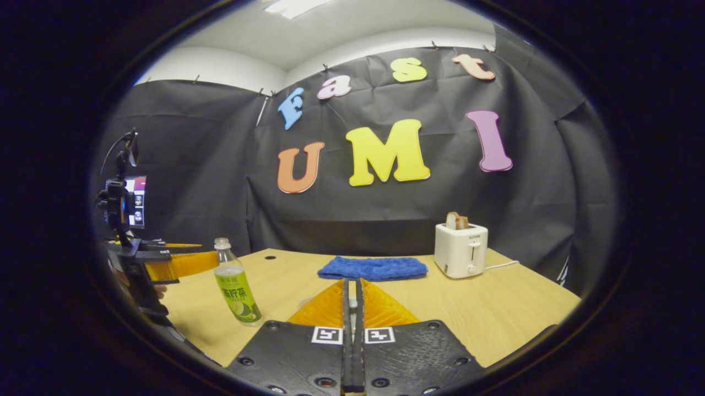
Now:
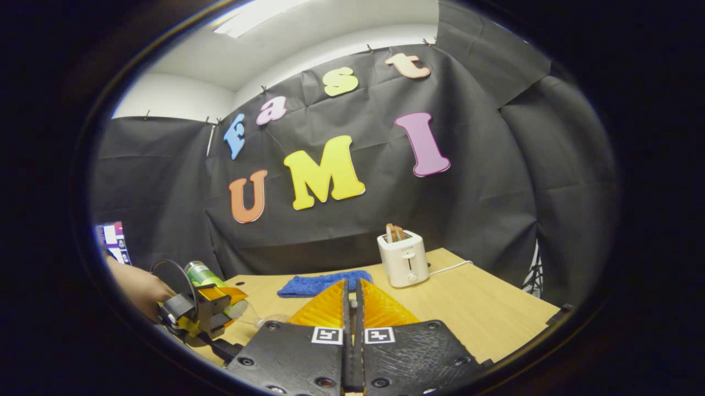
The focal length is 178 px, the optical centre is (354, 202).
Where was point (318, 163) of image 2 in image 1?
[384, 141]
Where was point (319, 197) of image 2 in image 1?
[380, 175]
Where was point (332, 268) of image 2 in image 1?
[380, 253]
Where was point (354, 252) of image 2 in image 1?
[408, 238]
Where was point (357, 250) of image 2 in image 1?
[411, 236]
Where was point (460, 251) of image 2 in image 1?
[505, 252]
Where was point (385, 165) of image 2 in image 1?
[453, 154]
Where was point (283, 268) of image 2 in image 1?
[325, 246]
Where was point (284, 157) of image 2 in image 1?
[346, 132]
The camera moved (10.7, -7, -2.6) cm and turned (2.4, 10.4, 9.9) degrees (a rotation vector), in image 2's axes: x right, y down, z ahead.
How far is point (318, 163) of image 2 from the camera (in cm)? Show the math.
In image 1: (384, 141)
Lens distortion: too large to triangulate
Depth ≈ 76.4 cm
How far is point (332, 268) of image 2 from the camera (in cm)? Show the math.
In image 1: (380, 253)
Lens distortion: too large to triangulate
Depth ≈ 71.2 cm
